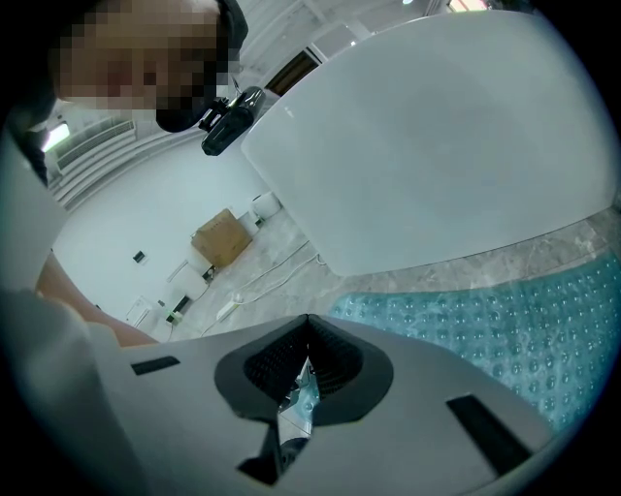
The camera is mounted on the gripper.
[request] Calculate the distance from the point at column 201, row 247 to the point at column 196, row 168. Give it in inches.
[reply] Roughly 67.6 in
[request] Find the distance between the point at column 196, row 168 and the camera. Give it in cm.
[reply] Roughly 227.6 cm
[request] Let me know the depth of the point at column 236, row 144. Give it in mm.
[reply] Roughly 3069 mm
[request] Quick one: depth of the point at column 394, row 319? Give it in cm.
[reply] Roughly 32.2 cm
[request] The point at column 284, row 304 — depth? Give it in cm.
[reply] Roughly 61.6 cm
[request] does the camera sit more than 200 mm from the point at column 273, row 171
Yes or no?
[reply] Yes
